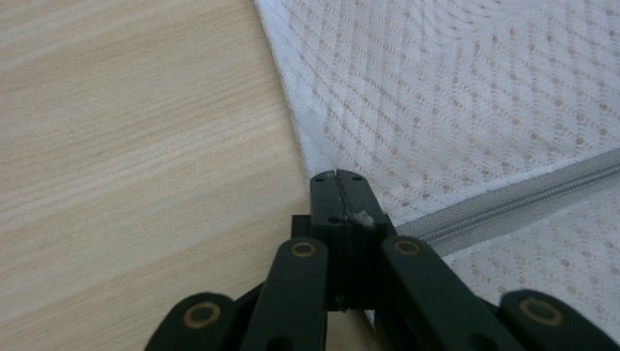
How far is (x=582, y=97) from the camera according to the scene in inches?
5.07

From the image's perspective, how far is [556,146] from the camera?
0.405 ft

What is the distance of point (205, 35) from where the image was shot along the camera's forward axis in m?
0.122

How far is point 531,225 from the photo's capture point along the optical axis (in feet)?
0.331

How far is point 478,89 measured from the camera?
126 mm

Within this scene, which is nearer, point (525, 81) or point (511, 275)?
point (511, 275)

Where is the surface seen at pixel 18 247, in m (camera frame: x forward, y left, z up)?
(0.105, 0.098, -0.024)

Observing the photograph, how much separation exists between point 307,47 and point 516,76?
8.6 centimetres

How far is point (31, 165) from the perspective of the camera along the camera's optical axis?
11.0 cm

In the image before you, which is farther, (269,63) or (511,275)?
(269,63)

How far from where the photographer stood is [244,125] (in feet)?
0.384

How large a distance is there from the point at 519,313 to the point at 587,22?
147mm

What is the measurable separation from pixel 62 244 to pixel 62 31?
0.259 feet

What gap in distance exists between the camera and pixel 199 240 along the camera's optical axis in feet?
0.362

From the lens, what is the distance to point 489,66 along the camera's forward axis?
0.128 meters

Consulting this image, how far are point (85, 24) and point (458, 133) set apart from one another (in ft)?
0.486

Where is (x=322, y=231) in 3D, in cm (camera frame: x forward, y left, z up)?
(7.3, -0.3, -1.3)

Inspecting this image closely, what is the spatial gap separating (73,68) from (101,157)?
0.118ft

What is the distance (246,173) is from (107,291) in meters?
0.061

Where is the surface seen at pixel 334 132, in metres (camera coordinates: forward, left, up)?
(0.121, -0.009, 0.016)

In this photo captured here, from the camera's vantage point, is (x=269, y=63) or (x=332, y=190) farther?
(x=269, y=63)
